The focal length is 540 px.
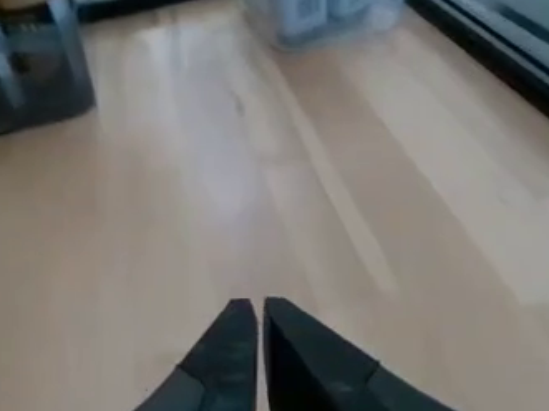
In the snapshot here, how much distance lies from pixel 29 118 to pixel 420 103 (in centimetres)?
31.2

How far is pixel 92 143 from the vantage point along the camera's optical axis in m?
0.416

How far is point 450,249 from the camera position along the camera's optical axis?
0.301m

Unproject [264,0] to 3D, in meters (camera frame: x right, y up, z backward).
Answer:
(-0.011, 0.184, -0.503)

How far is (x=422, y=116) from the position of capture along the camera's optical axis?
15.84 inches

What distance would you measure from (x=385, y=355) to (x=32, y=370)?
0.172 metres

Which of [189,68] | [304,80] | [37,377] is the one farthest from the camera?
[189,68]

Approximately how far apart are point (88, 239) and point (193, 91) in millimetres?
189

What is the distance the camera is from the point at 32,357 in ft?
0.852

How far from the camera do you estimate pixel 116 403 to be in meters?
0.237

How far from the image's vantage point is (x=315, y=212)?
0.331 meters

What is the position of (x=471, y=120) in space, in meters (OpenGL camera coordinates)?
(0.131, 0.057, -0.393)

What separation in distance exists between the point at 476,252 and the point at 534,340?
57 millimetres

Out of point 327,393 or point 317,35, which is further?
point 317,35

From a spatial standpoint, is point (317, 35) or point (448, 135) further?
point (317, 35)

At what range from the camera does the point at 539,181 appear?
1.112 feet

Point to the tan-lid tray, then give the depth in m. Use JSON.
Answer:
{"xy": [2, 40], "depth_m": 0.400}

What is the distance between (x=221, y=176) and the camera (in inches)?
14.47
